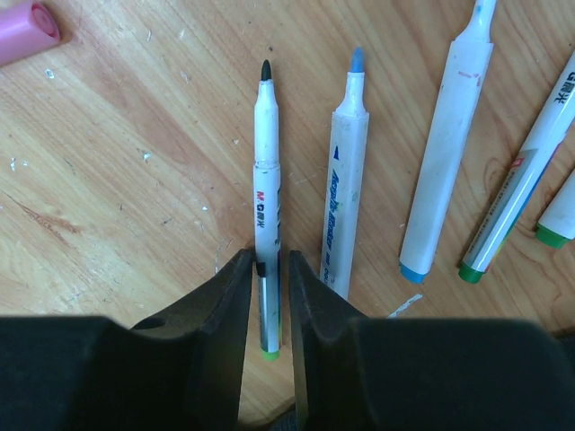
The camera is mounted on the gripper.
* **fingertips → the pink cap at x=29, y=30:** 11.0 cm.
* **fingertips → the white marker at x=470, y=49:** 10.4 cm.
* **fingertips → the green cap at x=548, y=237:** 11.4 cm.
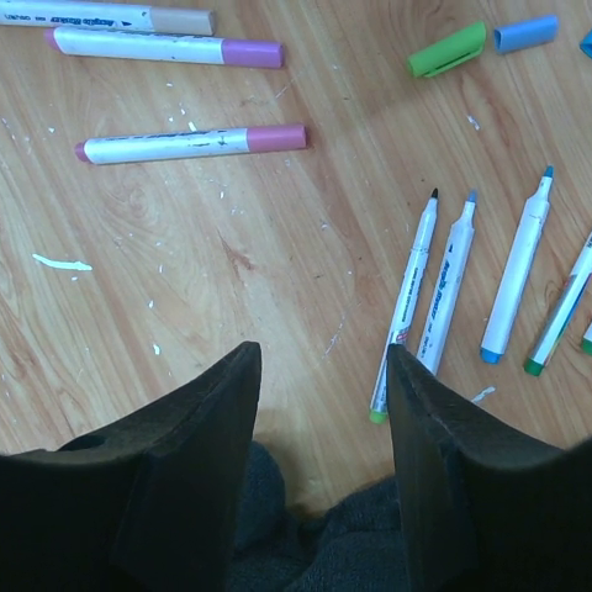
* **fingertips → the white marker at x=537, y=206:** 16.7 cm.
* **fingertips → the green cap at x=463, y=46:** 18.8 cm.
* **fingertips → the pink cap at x=241, y=52:** 17.9 cm.
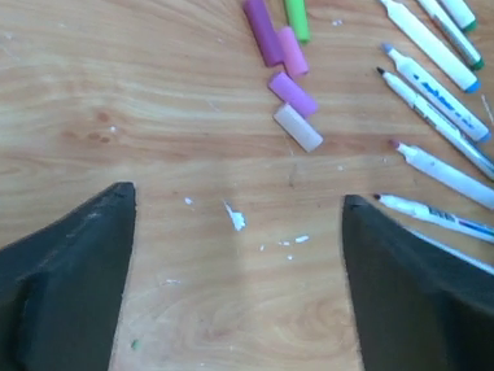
* **fingertips → the white pen at x=415, y=101:** 24.0 cm.
* **fingertips → the white marker at x=401, y=14:** 27.4 cm.
